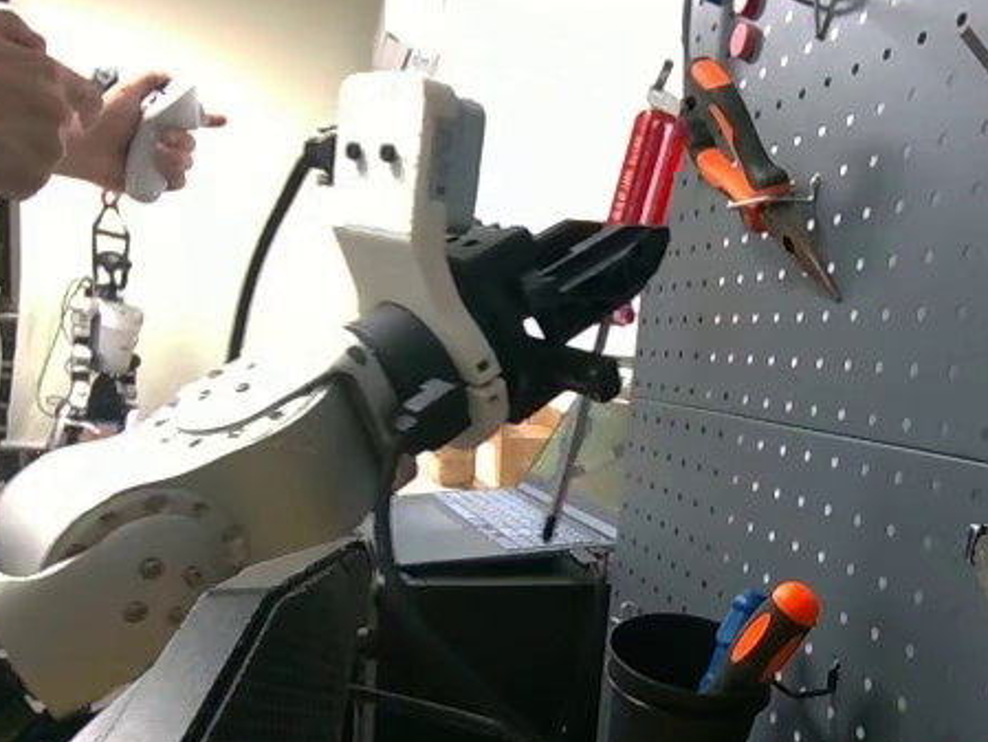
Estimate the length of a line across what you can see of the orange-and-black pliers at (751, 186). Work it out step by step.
Real span ≈ 12.9 cm
Edge pixels: (687, 80), (805, 273)
Span in the image = √((805 − 687)² + (273 − 80)²) = 226 px
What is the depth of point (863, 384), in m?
0.40
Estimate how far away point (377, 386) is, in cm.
28.5
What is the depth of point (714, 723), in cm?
39.2
